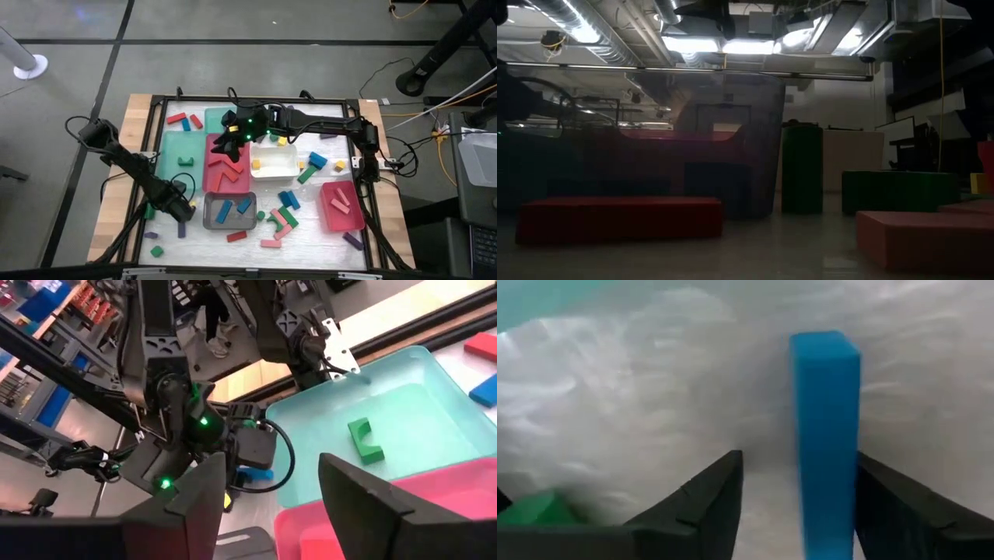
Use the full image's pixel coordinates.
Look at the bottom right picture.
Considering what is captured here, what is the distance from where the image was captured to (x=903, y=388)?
0.088 metres

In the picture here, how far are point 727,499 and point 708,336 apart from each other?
0.045 m

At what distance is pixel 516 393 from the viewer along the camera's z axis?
0.342 feet

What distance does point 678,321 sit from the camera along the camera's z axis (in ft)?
0.285

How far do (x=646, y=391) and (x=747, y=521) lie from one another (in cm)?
6.0

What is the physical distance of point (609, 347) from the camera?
3.66 inches

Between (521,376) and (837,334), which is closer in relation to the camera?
(837,334)

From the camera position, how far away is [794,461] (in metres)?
0.103

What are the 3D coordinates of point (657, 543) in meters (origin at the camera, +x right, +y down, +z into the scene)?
(-0.012, 0.017, 0.043)

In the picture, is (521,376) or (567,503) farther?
(567,503)

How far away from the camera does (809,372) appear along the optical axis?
2.70 inches

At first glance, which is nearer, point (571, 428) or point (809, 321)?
point (809, 321)

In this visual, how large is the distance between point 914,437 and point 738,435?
0.180ft

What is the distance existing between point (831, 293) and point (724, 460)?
0.056 m

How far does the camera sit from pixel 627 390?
0.099 metres

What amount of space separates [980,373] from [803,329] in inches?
1.99

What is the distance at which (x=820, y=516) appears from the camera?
8.5 centimetres

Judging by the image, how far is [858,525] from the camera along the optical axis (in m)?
0.090

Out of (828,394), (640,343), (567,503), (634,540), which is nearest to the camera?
(634,540)

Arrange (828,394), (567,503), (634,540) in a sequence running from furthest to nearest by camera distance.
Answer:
(567,503)
(828,394)
(634,540)

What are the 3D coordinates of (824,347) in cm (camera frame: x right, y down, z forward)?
(1.9, -1.7, 7.2)

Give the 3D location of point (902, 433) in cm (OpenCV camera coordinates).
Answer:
(4.8, 0.4, 9.4)
